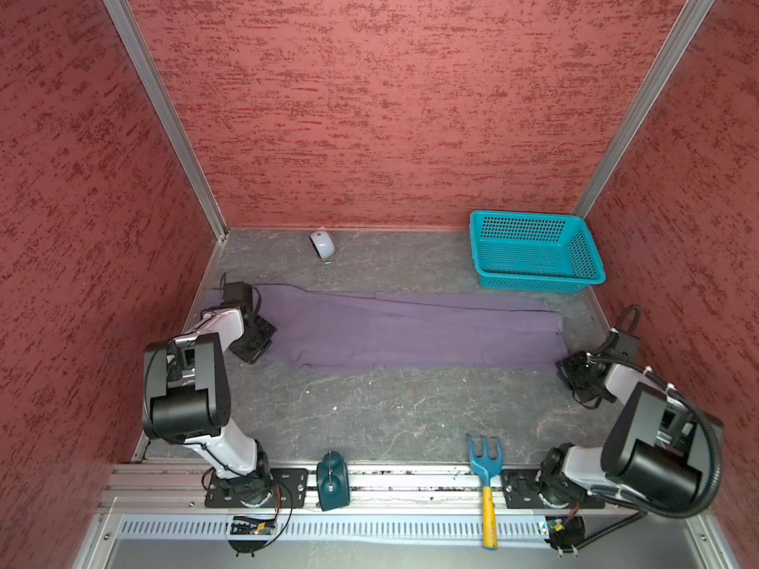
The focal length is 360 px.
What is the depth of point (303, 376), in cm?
91.6
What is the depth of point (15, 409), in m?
0.56
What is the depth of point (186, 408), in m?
0.47
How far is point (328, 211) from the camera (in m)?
1.22
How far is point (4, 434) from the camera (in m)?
0.55
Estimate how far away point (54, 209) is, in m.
0.63
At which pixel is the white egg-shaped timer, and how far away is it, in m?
(321, 241), 1.089 m
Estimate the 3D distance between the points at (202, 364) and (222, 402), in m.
0.06
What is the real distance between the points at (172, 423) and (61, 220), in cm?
45.0
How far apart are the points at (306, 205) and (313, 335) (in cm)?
44.5
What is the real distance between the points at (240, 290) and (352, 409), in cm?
38.2
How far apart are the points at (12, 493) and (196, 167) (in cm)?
81.4
